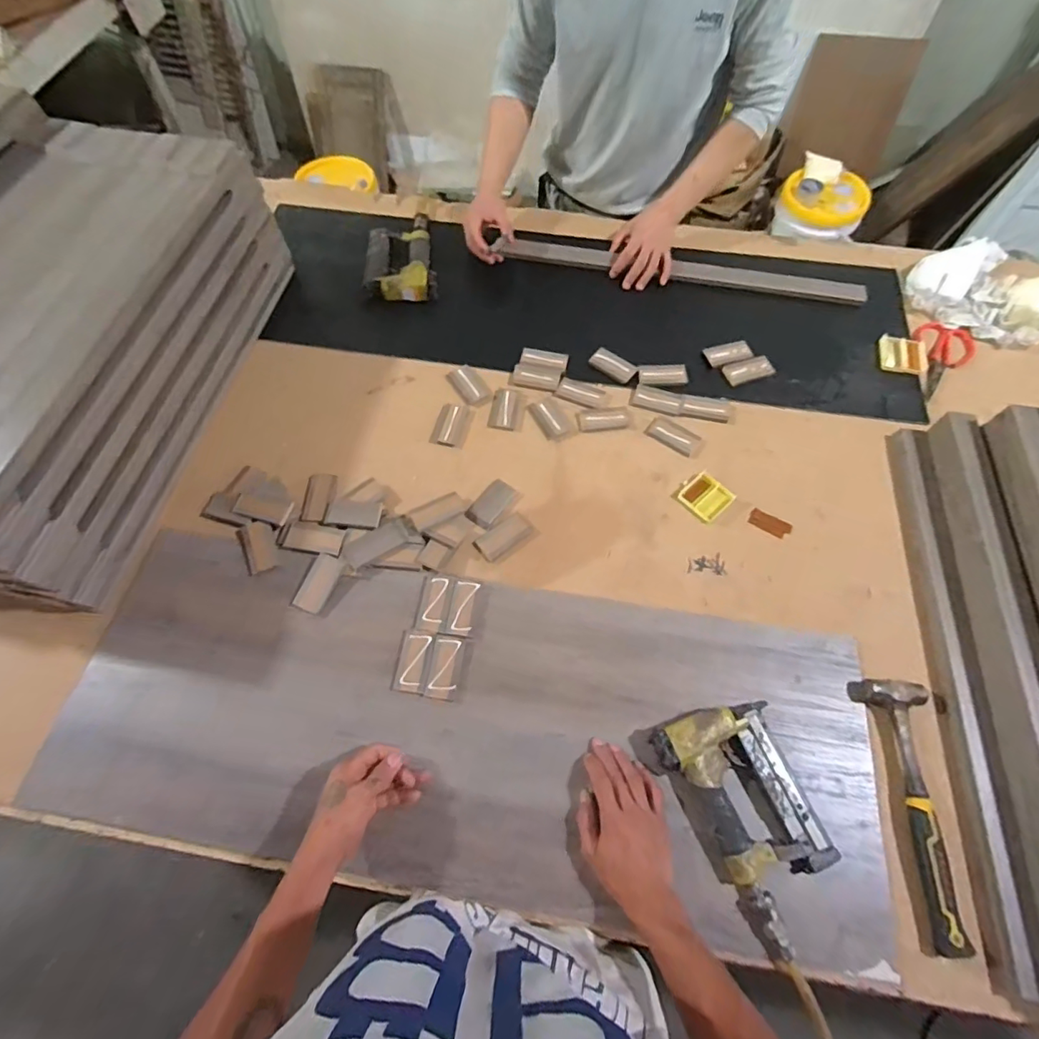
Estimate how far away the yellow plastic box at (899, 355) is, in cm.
93.9
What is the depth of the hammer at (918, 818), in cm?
60.9
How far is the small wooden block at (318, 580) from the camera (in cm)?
73.7
